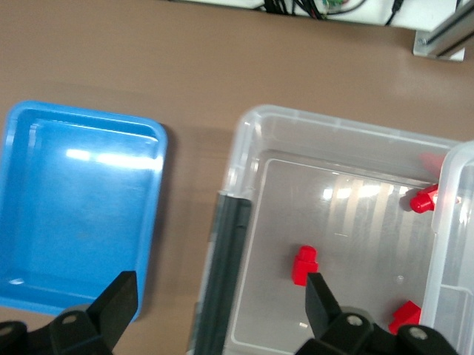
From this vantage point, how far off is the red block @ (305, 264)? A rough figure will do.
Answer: The depth is 0.42m.
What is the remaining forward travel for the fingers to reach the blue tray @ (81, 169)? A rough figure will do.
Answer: Close to 0.31m.
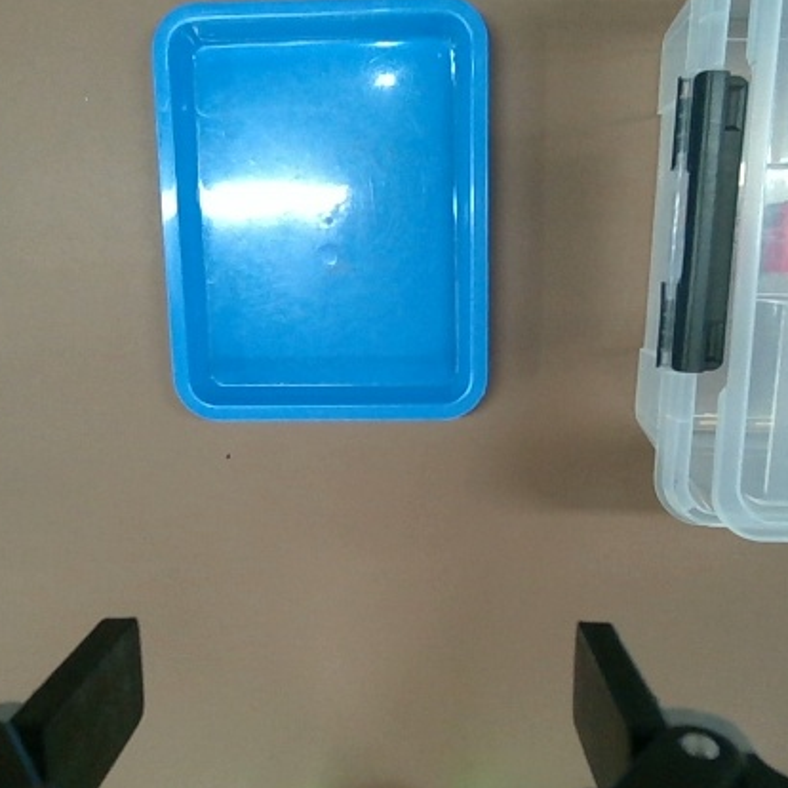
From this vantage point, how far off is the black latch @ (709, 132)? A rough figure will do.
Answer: The depth is 0.44m.
